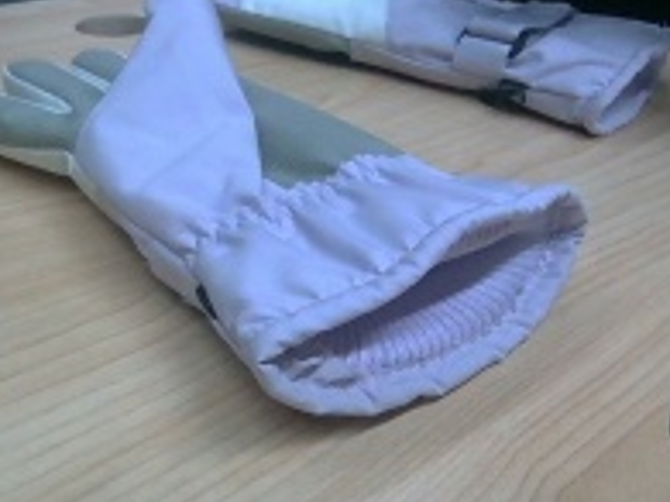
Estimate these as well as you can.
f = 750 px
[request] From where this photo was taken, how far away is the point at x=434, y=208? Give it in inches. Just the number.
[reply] 7.7
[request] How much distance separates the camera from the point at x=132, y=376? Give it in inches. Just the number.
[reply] 7.5
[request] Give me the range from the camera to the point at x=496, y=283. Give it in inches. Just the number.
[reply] 8.4
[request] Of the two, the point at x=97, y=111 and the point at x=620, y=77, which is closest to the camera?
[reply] point at x=97, y=111
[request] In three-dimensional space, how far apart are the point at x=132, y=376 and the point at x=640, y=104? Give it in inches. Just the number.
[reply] 11.2
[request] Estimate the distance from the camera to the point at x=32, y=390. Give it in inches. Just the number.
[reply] 7.1
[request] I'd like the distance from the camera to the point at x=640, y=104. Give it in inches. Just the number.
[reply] 14.5
